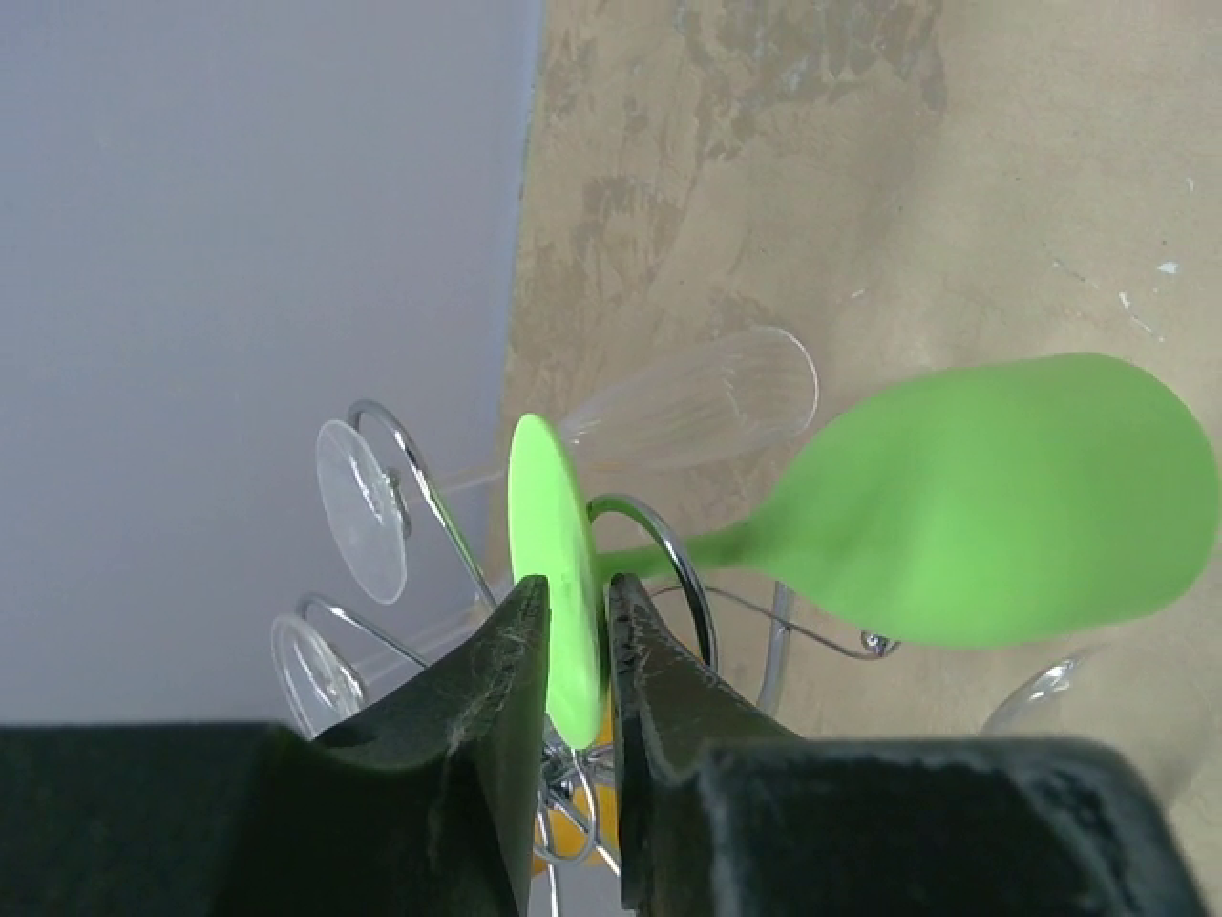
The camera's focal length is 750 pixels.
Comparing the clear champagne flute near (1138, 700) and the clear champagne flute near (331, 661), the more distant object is the clear champagne flute near (1138, 700).
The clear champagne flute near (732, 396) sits 32 cm from the camera.
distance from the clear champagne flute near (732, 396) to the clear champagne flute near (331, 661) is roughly 19 cm
